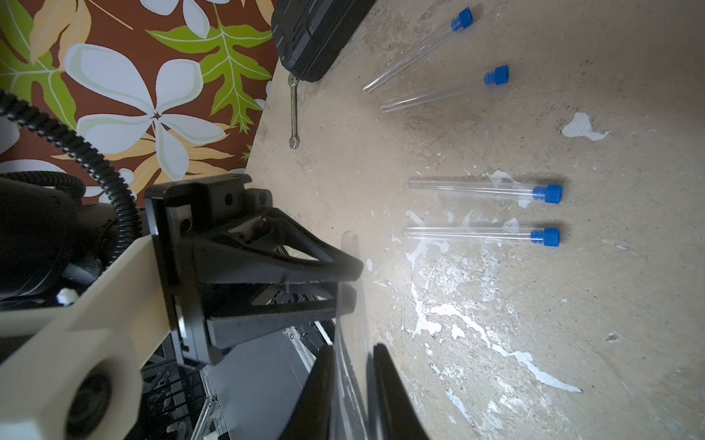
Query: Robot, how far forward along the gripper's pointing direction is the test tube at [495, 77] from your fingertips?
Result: ~22.7cm
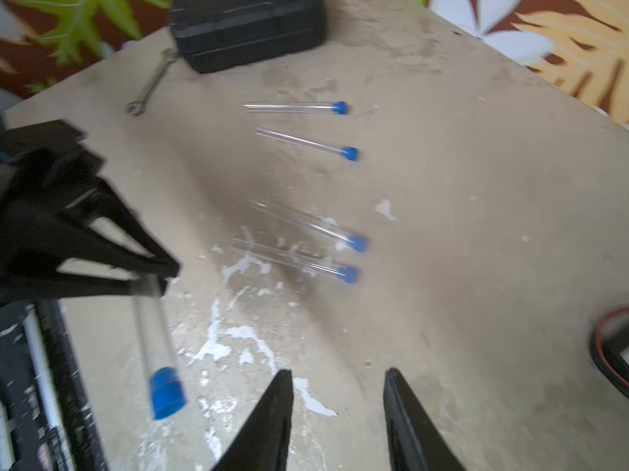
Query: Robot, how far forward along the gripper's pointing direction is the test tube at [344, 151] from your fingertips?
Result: ~30.6cm
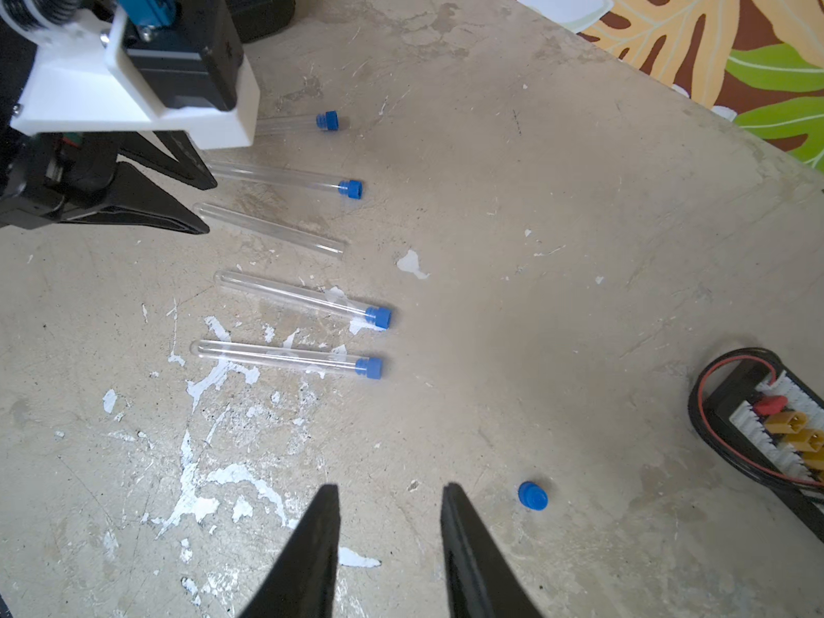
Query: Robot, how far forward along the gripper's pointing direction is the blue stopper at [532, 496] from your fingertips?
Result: ~9.9cm
